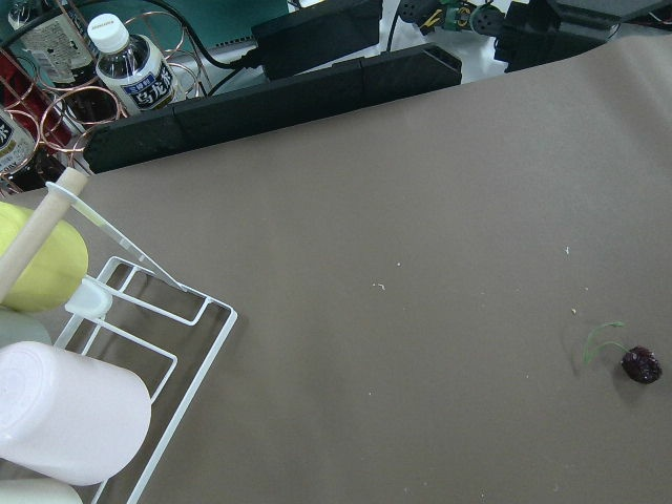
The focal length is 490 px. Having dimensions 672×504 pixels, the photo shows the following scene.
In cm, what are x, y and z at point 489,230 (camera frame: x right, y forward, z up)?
(13.7, 43.7, 2.2)

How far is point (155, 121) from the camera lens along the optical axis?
46.1 centimetres

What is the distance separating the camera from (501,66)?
0.622 metres

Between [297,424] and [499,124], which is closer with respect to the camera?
[297,424]

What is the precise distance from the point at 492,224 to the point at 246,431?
0.275 meters

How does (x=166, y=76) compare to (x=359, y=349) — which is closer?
(x=359, y=349)

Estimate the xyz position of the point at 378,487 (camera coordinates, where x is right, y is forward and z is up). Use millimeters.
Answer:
(31, 361, -172)

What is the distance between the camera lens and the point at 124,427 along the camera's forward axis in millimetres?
290

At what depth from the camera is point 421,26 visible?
647 mm

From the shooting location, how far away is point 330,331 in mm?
412

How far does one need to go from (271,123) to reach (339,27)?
22.1cm

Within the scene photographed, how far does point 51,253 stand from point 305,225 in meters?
0.208

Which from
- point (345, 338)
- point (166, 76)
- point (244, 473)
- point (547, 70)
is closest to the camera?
point (244, 473)

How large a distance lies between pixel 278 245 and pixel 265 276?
0.107 ft

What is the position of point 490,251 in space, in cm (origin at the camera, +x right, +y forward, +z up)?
(13.5, 42.9, 0.3)

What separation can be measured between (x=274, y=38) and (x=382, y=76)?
0.202 meters

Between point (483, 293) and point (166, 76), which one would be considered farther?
point (166, 76)

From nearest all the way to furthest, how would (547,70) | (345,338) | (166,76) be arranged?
(345,338) < (166,76) < (547,70)

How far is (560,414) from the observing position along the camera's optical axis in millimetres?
371

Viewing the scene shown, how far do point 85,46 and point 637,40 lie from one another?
0.561 metres

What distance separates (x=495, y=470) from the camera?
0.359m

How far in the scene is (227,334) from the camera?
41.7 cm

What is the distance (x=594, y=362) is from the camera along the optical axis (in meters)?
0.385
